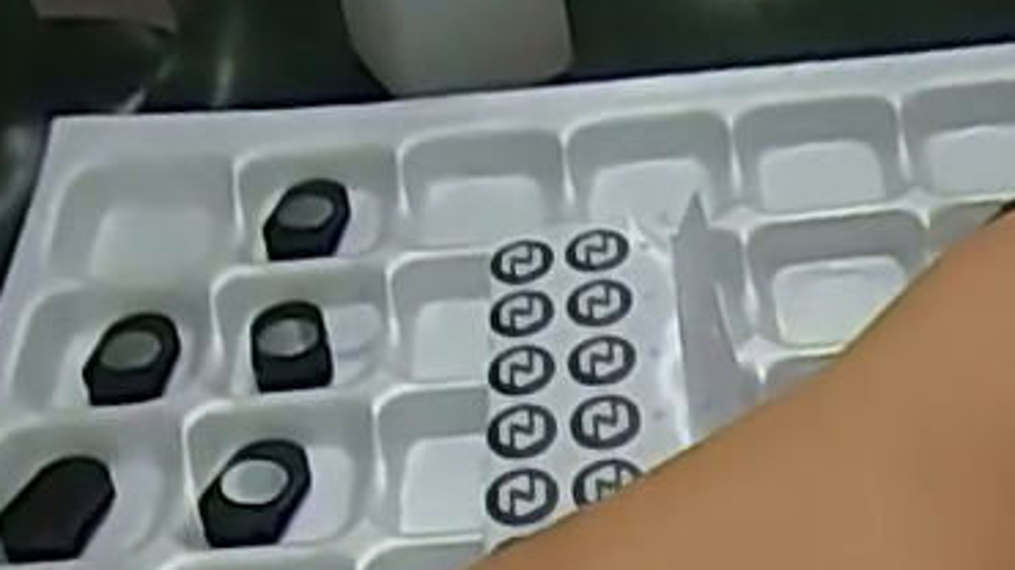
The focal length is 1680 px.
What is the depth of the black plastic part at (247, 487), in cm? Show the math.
Edges: (201, 494), (307, 493)
Physical size ≈ 2.3 cm
Size in the image = √((307 − 201)² + (494 − 493)²) = 106 px
Distance from the camera = focal length × physical size / size in the image = 1680 × 2.3 / 106 = 36.5 cm
